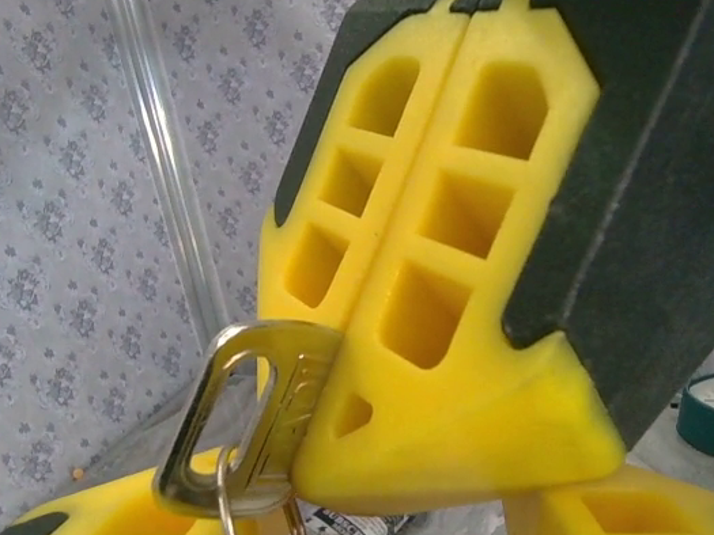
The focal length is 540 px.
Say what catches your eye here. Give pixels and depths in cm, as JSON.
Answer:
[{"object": "key", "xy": [240, 412], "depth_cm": 73.7}]

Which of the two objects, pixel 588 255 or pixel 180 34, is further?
pixel 180 34

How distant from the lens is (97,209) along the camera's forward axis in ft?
2.374

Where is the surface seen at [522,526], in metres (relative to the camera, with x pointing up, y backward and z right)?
(-0.038, -0.077, 0.025)

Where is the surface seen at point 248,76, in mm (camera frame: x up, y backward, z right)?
(261, -735, -148)

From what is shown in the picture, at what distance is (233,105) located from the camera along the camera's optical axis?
2.490ft

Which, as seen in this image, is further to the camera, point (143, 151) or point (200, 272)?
point (200, 272)

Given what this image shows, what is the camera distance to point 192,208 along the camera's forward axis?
2.750 ft

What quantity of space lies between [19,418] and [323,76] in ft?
2.280

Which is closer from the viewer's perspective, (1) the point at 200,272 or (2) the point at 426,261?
(2) the point at 426,261

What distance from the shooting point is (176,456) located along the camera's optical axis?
0.060m

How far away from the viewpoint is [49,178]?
664 millimetres

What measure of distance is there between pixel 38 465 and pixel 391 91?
2.406ft

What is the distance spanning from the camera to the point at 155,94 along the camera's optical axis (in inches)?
30.69

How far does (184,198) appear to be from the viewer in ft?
2.721

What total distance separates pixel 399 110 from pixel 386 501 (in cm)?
5.1

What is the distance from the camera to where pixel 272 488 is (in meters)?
0.068

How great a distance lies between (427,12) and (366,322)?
40mm
